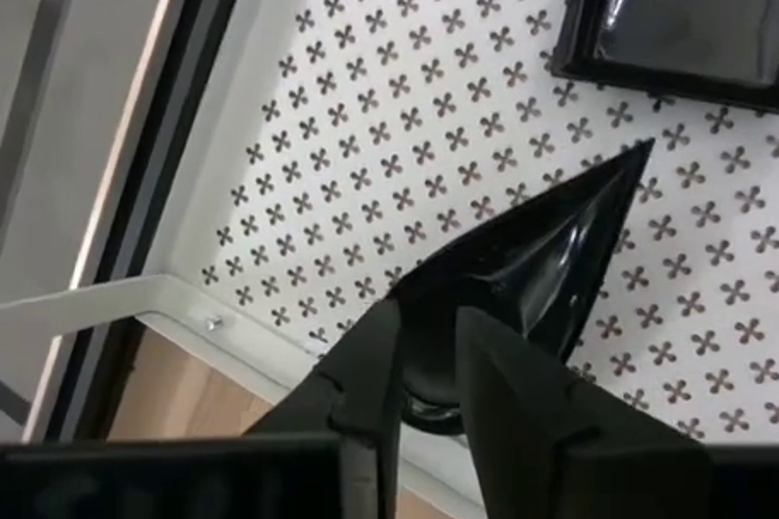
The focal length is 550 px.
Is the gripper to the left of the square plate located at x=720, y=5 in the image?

Yes

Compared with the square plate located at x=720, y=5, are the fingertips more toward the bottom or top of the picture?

The fingertips are closer to the bottom edge than the square plate located at x=720, y=5.

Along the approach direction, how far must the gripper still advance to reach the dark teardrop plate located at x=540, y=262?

Roughly 3.5 centimeters.

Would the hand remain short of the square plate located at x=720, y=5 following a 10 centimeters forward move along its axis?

No

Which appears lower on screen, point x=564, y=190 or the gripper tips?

In the shot, the gripper tips appear lower than point x=564, y=190.

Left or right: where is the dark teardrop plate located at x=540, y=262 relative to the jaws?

Hmm, right.

